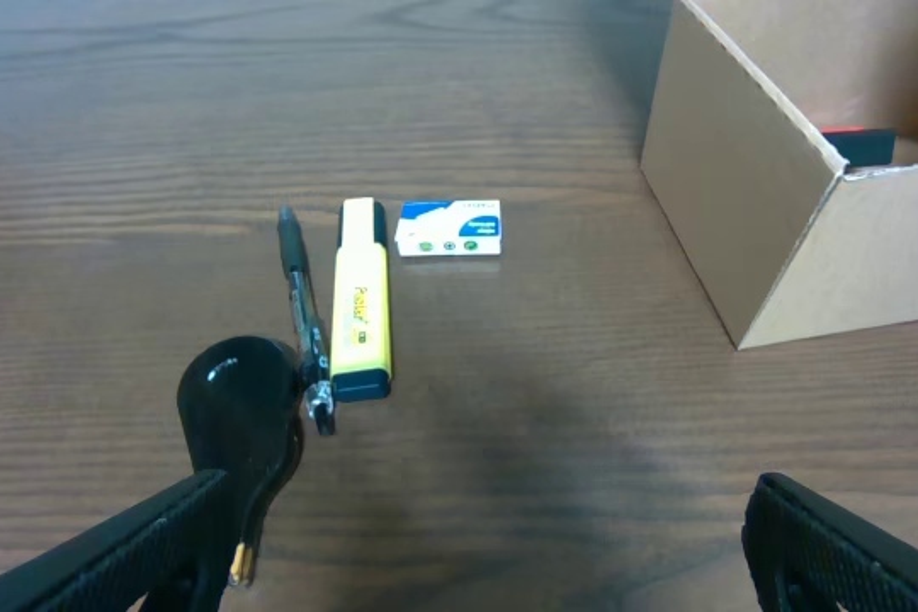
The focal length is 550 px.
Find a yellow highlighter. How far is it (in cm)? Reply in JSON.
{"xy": [359, 303], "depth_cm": 25.0}
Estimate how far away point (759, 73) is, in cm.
20.4
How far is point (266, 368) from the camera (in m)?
0.23
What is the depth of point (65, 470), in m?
0.22
